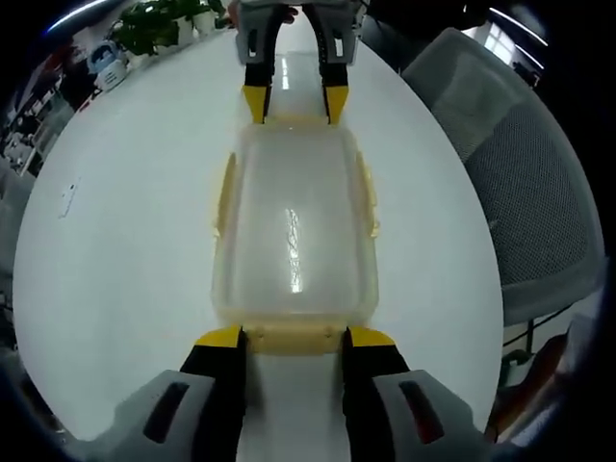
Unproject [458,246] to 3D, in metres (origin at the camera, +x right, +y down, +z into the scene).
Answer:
(0.139, 0.012, 0.143)

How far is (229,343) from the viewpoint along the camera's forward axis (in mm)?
85

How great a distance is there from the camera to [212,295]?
12.5 centimetres

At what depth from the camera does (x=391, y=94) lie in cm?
22.4

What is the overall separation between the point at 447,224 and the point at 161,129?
13.48 inches

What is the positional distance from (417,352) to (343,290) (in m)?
0.078

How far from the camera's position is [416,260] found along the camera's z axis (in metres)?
0.139

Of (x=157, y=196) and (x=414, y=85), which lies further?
(x=414, y=85)

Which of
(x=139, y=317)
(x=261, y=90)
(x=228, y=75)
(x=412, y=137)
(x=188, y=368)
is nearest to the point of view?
(x=188, y=368)

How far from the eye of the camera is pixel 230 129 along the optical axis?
18.4cm

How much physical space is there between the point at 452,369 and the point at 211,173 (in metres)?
0.269

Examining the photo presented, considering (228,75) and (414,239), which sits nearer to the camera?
(414,239)

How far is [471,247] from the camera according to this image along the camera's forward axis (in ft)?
0.468

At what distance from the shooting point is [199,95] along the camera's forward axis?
0.712 ft

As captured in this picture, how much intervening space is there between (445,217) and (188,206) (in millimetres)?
226

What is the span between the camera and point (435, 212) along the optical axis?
154 mm

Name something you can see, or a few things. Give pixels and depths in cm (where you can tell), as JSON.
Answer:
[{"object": "clear plastic food container", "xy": [295, 235]}, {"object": "glossy white desk", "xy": [125, 240]}, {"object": "pale yellow latch", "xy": [293, 337], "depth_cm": 10.9}, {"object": "grey mesh chair", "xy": [525, 183]}]

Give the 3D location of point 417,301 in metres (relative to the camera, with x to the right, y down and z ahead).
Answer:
(0.084, 0.050, 0.127)
